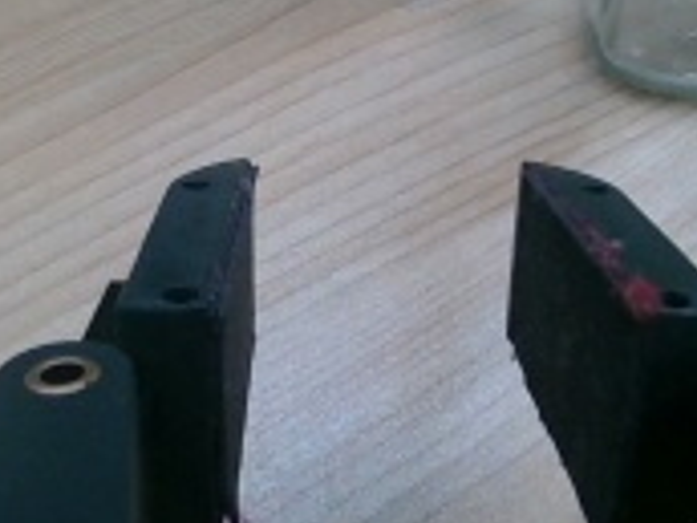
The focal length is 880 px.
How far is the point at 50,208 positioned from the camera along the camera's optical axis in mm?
167

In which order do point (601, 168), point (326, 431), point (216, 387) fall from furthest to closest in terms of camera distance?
point (601, 168) > point (326, 431) > point (216, 387)

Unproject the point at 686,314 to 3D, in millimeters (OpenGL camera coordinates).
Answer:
(28, -4, -74)

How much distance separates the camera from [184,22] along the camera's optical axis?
0.668ft

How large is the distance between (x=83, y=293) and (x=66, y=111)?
0.164ft

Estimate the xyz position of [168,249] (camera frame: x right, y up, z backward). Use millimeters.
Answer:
(-17, 1, -83)

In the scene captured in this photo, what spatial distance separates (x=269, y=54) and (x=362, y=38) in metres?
0.022

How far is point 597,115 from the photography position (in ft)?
0.604

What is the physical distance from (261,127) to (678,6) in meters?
0.086

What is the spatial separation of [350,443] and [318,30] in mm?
105

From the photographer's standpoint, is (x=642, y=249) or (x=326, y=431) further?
(x=326, y=431)

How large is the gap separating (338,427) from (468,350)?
0.084 ft

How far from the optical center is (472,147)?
0.584ft

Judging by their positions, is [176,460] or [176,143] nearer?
[176,460]

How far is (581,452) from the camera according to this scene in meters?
0.089

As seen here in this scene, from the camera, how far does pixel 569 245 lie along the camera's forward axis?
0.089 meters

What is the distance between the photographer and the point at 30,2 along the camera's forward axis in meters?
0.209

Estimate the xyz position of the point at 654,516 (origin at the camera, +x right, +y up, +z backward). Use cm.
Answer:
(2.7, -2.2, -8.1)

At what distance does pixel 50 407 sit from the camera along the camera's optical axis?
6.6 cm

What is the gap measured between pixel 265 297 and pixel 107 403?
8.8 cm

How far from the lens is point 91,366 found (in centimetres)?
7.1

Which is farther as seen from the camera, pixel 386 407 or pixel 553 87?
pixel 553 87

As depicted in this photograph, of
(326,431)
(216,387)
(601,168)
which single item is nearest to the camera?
(216,387)
